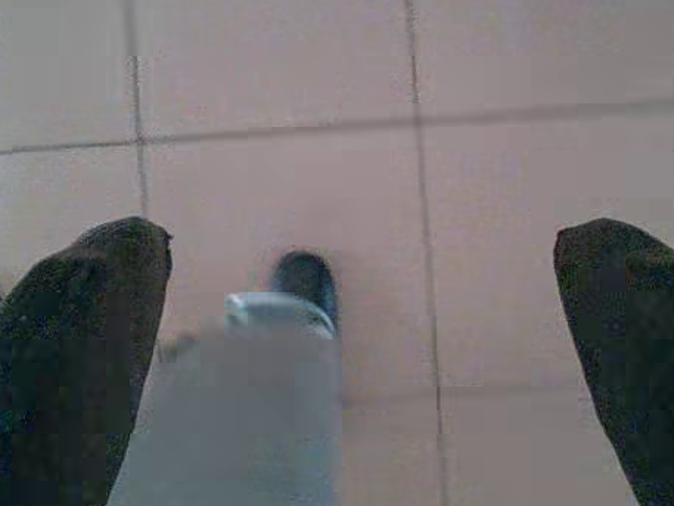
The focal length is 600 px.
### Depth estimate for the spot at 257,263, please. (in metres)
0.648 m

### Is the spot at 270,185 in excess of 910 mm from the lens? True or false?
false

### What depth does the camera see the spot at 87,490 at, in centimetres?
7.5 cm

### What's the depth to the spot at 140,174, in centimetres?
63.8 cm

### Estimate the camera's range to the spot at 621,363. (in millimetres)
81 mm

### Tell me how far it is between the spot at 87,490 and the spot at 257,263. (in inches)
22.7 in

